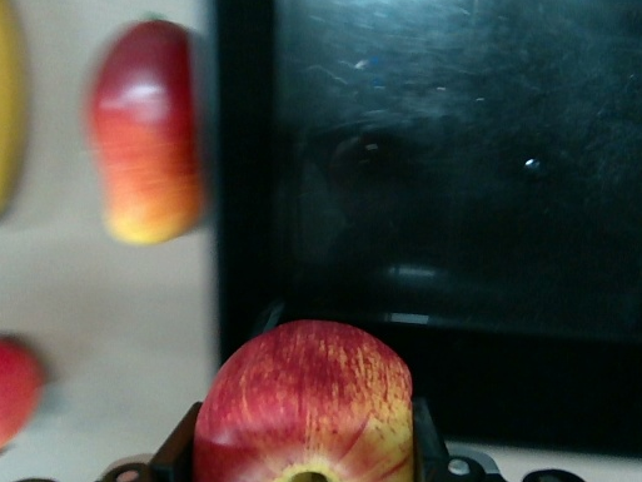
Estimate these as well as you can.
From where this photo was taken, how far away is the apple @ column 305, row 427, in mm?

The camera is 130 mm from the apple @ column 305, row 427.

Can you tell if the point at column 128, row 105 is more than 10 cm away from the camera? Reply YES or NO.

YES

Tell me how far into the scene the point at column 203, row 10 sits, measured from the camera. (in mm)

The point at column 203, row 10 sits about 177 mm away.

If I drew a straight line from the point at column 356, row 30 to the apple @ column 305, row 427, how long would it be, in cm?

Roughly 20.9 cm.

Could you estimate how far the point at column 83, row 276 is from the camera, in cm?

33.8 cm.

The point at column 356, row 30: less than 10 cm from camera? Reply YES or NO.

NO

